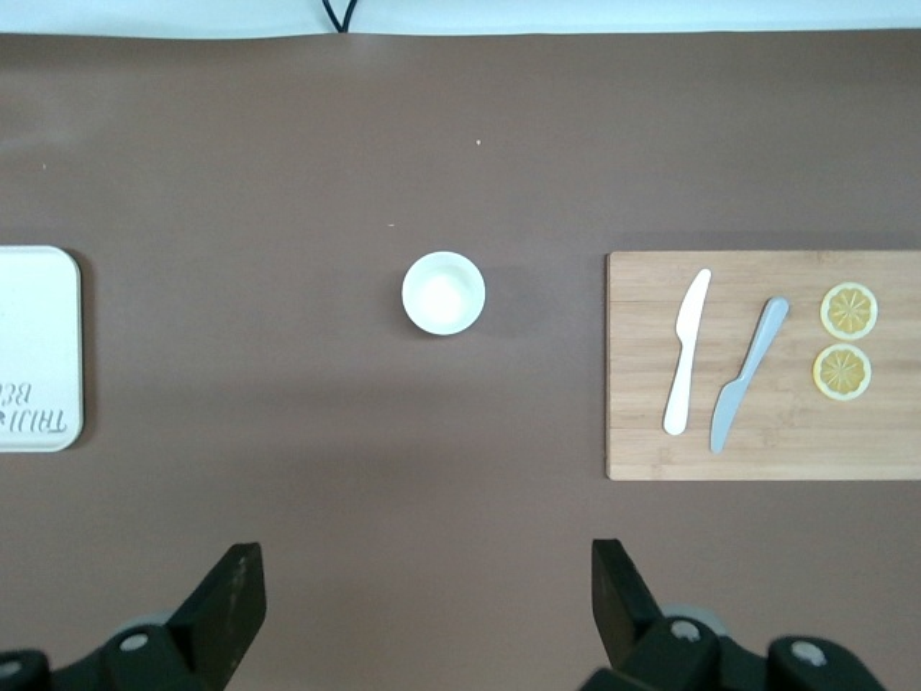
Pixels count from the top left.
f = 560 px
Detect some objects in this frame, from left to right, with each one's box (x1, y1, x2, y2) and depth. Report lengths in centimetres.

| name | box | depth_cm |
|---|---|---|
| white tray | [0, 246, 83, 452] | 59.7 |
| white bowl | [401, 252, 485, 335] | 55.3 |
| wooden cutting board | [607, 250, 921, 479] | 57.4 |
| white knife | [663, 268, 711, 435] | 57.1 |
| light blue knife | [711, 297, 789, 453] | 56.7 |
| lemon slice | [813, 344, 872, 402] | 57.0 |
| lemon slice | [820, 282, 878, 341] | 56.8 |

